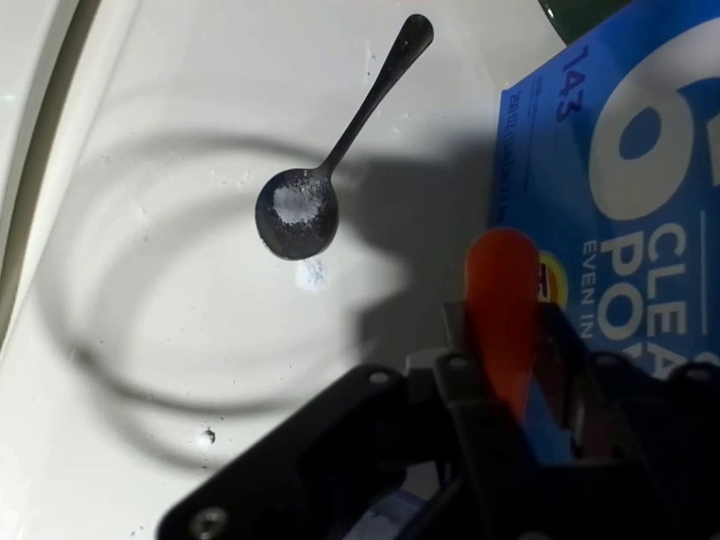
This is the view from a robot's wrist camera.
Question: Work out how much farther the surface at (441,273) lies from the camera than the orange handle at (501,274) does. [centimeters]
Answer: 14.6 cm

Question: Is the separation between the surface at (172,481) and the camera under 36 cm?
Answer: yes

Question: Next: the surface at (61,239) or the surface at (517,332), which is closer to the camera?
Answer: the surface at (517,332)

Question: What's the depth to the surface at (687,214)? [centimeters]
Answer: 19.3 cm

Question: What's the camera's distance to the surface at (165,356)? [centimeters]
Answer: 24.3 cm

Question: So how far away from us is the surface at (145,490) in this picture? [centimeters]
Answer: 23.1 cm

